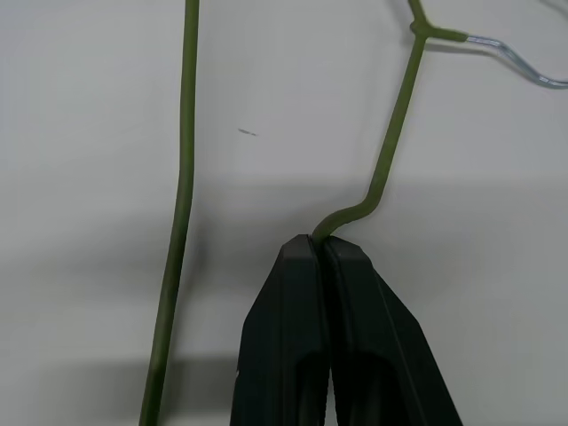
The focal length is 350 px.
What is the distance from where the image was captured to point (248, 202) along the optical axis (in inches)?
3.96

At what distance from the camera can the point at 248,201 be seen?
0.101 meters

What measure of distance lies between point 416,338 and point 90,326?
7.6 cm

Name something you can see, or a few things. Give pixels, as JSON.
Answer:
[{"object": "wire hanger", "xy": [390, 151]}]

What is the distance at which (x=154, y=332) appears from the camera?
86mm

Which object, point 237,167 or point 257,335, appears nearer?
point 257,335

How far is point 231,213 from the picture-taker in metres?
0.099

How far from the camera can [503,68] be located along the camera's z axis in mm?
121

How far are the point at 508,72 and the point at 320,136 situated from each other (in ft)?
0.241

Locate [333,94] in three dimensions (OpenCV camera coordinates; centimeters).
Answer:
(1.7, -3.8, 11.2)

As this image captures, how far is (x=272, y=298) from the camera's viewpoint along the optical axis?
2.69 inches

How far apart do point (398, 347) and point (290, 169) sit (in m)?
0.060

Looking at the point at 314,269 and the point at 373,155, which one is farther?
the point at 373,155

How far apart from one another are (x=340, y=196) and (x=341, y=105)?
0.100 feet

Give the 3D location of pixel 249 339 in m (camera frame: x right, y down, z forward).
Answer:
(-0.005, 0.023, 0.063)

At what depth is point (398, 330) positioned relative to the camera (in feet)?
0.211

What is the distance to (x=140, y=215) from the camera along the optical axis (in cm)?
9.3

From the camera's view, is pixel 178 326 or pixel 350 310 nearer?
pixel 350 310
